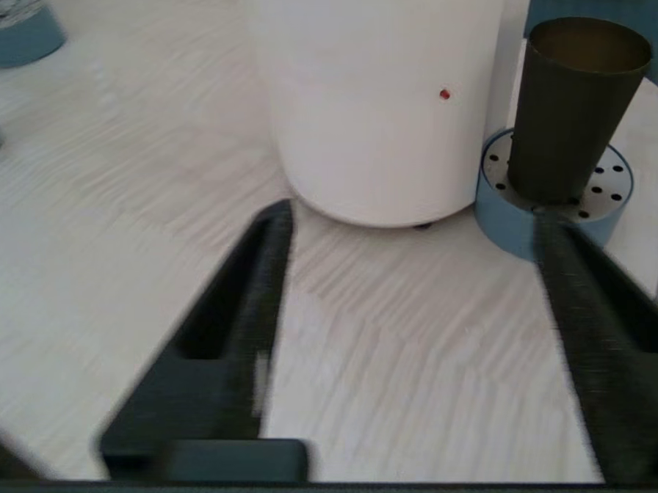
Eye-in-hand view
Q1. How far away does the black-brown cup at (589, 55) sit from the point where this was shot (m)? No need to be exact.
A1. Around 0.33 meters

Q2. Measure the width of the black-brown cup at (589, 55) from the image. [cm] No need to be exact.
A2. Around 6 centimeters

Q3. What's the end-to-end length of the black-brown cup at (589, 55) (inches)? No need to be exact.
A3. Around 5 inches

